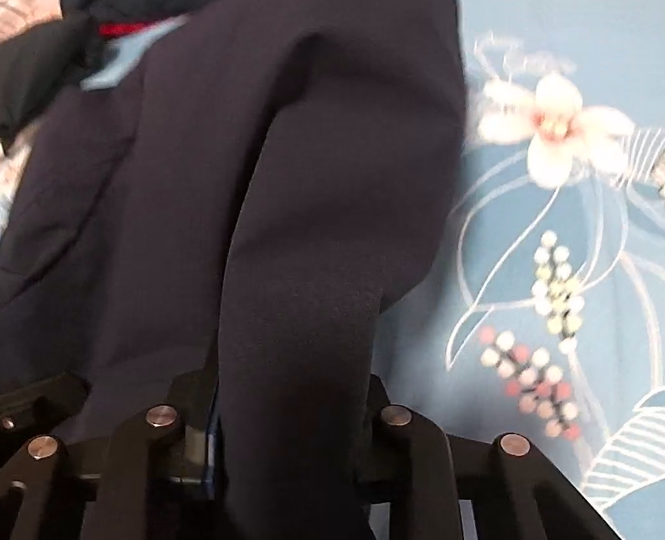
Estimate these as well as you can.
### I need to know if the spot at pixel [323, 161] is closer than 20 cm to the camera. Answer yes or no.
Yes

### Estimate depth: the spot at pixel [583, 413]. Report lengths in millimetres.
137 mm

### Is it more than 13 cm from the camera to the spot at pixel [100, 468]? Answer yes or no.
No

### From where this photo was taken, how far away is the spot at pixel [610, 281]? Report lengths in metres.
0.161 m

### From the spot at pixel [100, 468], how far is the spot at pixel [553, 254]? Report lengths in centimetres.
19.8 cm

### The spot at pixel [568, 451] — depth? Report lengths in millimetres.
131 mm

